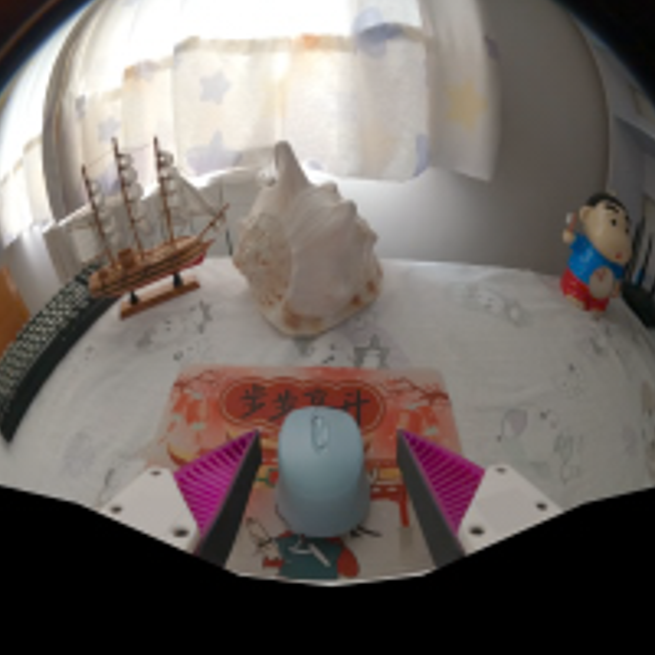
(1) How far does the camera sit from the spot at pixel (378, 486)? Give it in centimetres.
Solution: 18.5cm
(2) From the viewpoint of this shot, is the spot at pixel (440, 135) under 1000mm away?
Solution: yes
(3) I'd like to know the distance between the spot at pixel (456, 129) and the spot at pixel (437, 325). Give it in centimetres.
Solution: 44.1cm
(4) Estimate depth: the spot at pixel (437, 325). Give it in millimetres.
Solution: 322mm
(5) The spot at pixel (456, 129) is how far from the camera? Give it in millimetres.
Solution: 435mm
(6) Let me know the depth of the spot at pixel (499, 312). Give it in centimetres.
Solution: 34.1cm
